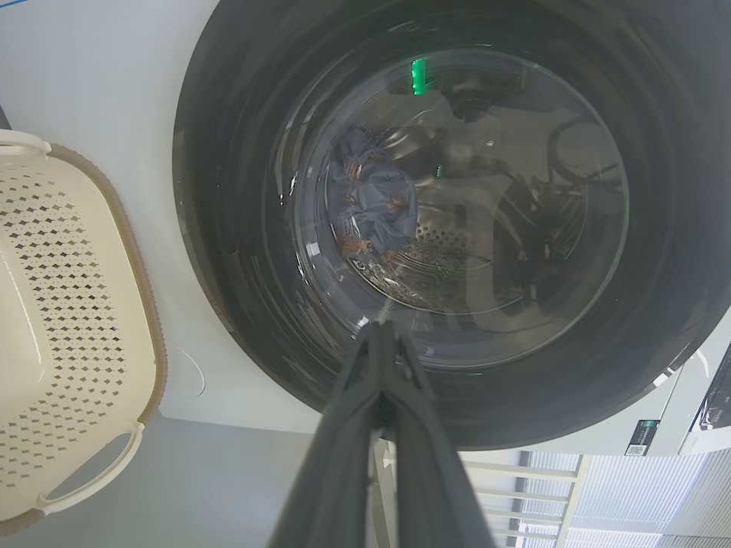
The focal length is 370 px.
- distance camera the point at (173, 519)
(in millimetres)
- Its depth is about 612 mm.
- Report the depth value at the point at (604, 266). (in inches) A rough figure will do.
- Maybe 13 in.
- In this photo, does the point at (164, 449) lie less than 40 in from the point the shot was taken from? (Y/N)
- Y
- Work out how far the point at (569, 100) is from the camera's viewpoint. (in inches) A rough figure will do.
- Approximately 11 in.
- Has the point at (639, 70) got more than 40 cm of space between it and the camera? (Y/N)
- N
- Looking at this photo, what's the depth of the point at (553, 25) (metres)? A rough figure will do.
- 0.24 m from the camera.
